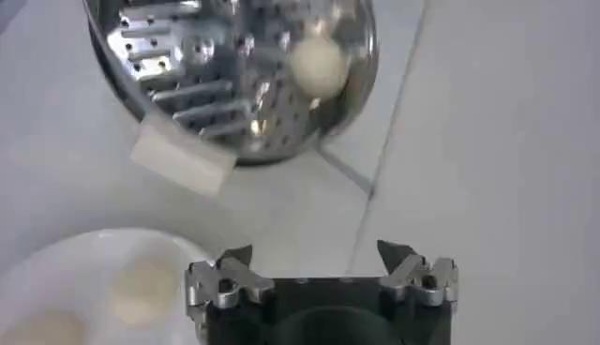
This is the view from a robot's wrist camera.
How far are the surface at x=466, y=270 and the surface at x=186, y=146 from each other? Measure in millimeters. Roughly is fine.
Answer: Approx. 357 mm
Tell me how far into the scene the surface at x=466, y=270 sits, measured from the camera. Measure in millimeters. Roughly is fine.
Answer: Approx. 380 mm
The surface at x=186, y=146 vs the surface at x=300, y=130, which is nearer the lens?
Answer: The surface at x=186, y=146
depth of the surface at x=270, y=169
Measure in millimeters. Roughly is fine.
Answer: Approx. 514 mm
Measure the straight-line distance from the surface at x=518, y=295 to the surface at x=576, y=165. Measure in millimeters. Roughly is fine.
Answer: Approx. 153 mm
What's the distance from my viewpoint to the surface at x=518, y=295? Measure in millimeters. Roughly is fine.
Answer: Approx. 318 mm
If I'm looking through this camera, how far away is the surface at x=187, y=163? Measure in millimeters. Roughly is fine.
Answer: Approx. 269 mm
